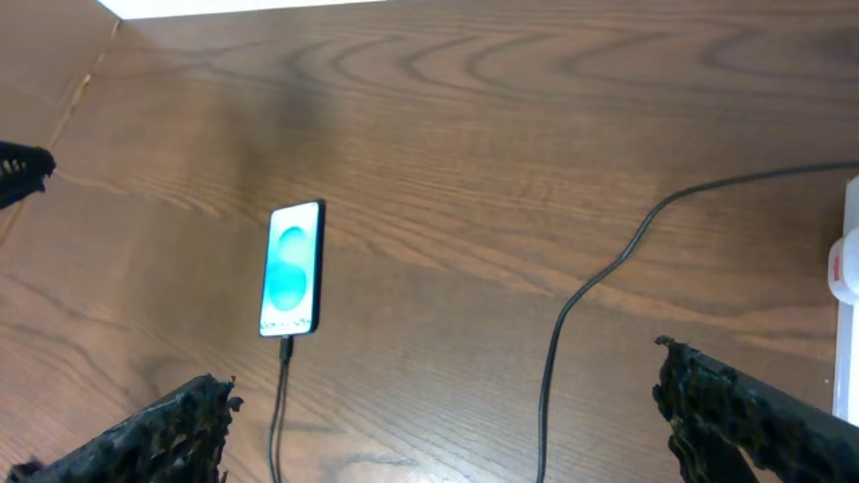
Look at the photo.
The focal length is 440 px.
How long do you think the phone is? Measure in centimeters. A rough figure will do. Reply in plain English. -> The actual length of the phone is close to 15 centimetres.
